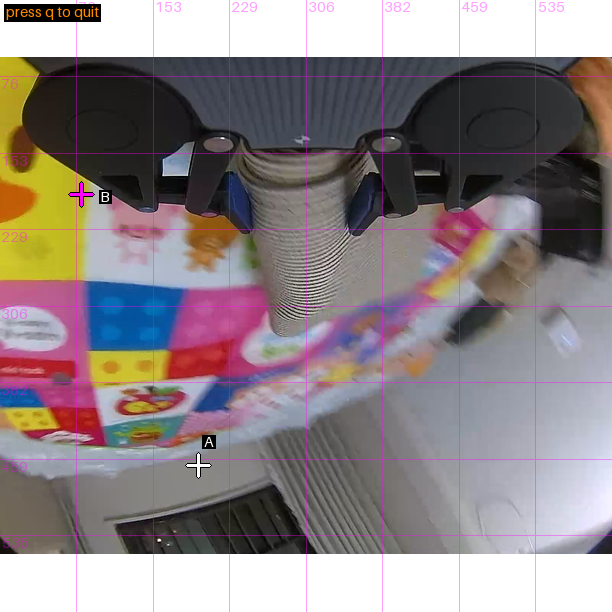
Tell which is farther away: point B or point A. Farther: point A
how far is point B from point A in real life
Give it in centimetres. approx 207.6 cm
